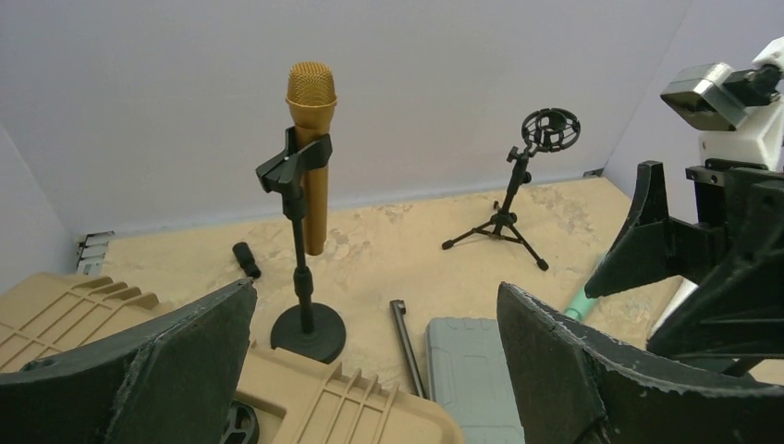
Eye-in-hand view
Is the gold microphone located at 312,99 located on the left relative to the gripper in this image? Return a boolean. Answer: true
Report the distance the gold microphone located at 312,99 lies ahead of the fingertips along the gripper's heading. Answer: 10 in in the pointing direction.
